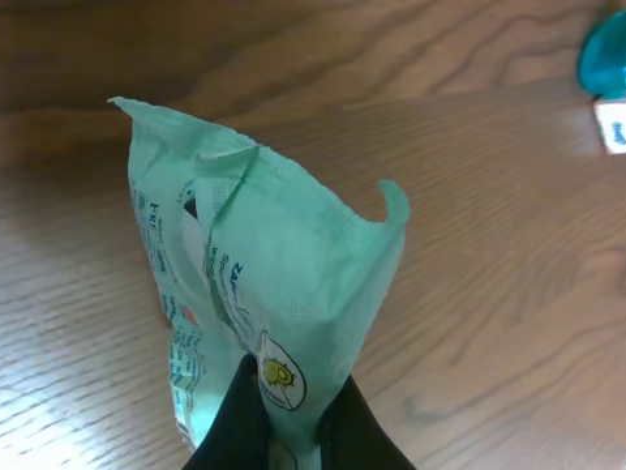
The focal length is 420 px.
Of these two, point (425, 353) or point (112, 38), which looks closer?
point (112, 38)

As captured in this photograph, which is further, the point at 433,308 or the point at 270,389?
the point at 433,308

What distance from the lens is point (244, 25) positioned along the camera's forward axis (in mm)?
179

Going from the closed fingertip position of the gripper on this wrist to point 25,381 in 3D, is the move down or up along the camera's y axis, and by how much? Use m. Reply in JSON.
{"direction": "down", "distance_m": 0.019}

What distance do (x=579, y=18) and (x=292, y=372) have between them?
395mm

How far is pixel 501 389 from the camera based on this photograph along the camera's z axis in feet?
1.124

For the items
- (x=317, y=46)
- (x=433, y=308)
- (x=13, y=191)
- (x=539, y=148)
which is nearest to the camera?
(x=13, y=191)

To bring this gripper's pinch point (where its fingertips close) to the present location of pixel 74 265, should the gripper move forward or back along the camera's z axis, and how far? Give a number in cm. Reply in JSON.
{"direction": "forward", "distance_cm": 5.5}

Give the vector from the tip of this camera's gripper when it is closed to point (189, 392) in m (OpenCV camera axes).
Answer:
(-0.025, 0.008, 0.018)

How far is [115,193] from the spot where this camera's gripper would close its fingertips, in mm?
104

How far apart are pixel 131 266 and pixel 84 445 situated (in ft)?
0.240

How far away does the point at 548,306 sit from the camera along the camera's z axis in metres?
0.371

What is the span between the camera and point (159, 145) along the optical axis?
95mm

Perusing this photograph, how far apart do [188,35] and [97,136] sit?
5.5 centimetres

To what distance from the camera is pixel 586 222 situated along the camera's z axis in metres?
0.393

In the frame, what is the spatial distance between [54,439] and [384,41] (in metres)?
0.238

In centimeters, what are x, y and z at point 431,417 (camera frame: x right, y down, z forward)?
(7.9, 12.3, 29.3)

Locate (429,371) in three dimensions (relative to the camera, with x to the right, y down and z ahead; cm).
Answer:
(7.6, 9.0, 28.5)

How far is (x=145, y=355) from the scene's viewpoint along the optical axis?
170 millimetres

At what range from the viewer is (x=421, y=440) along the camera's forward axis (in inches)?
11.43

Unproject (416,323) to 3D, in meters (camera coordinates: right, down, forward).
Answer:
(0.064, 0.055, 0.271)

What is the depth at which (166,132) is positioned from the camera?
93 millimetres

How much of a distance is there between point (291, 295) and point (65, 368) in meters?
0.129

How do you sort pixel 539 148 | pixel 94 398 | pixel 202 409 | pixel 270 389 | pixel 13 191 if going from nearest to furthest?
pixel 270 389
pixel 202 409
pixel 13 191
pixel 94 398
pixel 539 148

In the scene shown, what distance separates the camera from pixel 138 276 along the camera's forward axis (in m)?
0.165

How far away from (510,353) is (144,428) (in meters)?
0.282
